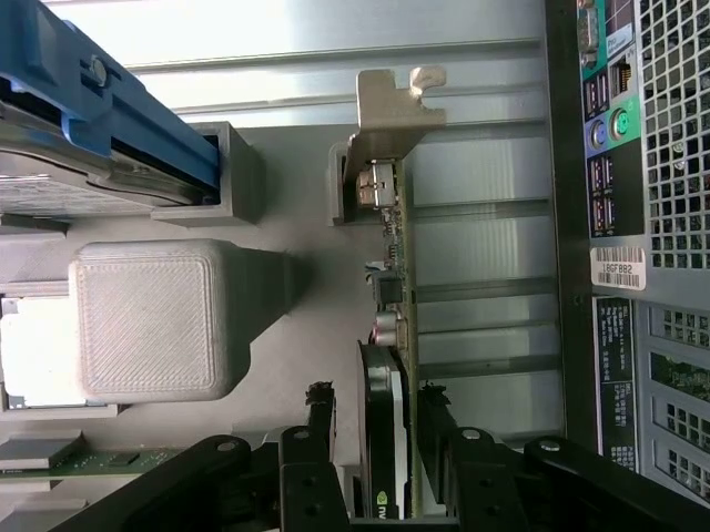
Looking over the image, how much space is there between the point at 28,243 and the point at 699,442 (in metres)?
0.311

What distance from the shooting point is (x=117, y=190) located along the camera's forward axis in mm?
135

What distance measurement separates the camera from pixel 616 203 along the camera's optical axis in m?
0.180

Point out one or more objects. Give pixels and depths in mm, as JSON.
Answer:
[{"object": "gpu", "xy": [392, 289], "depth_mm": 144}]

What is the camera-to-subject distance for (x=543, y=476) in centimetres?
9.4

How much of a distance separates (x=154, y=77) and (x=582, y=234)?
8.76 inches

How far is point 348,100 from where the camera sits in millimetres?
217

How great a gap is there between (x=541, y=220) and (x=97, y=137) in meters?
0.194

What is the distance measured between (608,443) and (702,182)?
131 millimetres

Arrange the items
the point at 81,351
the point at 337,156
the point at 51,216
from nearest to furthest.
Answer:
the point at 81,351
the point at 337,156
the point at 51,216

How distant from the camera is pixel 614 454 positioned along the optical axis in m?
0.207

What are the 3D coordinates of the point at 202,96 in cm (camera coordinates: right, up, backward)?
(-7.6, 8.8, -21.8)

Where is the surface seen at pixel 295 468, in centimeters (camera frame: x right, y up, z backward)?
(-1.2, -4.0, -8.8)

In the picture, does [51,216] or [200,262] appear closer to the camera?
[200,262]

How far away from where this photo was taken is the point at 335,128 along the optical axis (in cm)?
21.3

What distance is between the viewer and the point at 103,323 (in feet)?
0.243

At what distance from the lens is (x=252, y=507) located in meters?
0.095
